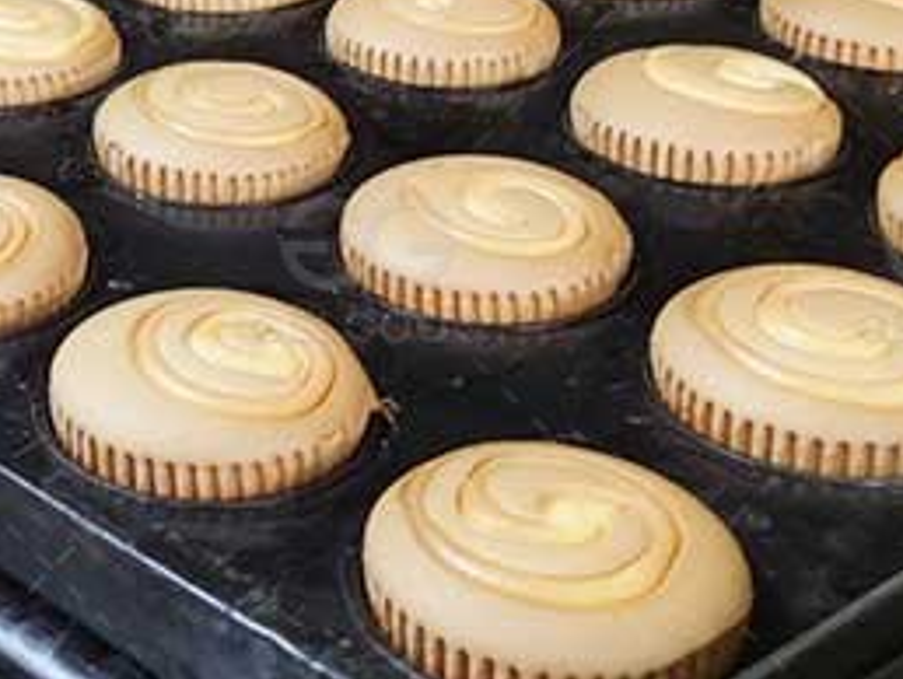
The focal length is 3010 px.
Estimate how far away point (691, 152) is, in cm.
63.4
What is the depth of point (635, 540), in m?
0.495
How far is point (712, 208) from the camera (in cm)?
62.7
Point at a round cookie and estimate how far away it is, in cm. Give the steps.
Pixel: (554, 582)
Edges: (362, 540), (747, 621)
Size in the image = √((747 - 362)² + (621 - 540)²) = 393 px
Physical size ≈ 6.4 cm
Distance from the camera = focal length × physical size / size in the image = 3010 × 6.4 / 393 = 49.0 cm
